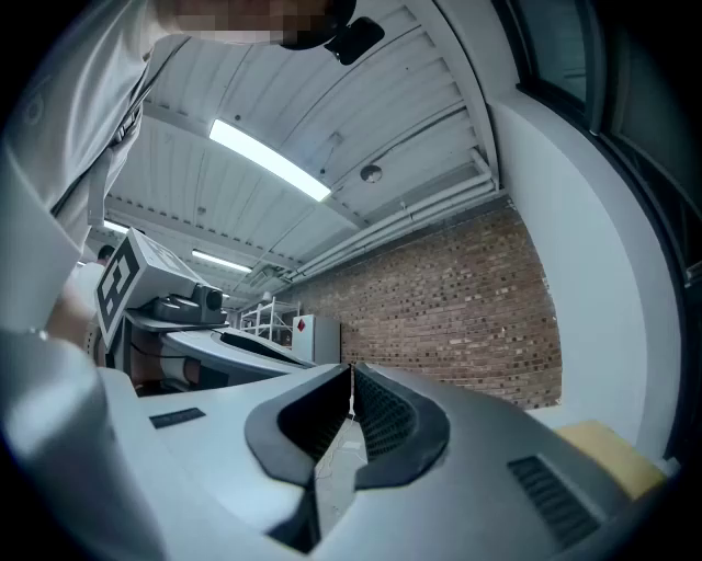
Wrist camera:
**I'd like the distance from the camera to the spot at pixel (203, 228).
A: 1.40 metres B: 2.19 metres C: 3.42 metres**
B

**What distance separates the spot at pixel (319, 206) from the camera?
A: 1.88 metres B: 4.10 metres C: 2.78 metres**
A

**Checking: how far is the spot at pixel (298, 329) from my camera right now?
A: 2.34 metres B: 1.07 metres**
A

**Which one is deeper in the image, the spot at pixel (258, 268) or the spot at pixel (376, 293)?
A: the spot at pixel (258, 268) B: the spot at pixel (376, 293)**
A

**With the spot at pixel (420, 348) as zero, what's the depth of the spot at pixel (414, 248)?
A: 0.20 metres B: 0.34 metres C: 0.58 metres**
B

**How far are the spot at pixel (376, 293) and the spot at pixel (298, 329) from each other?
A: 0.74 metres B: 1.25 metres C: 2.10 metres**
B

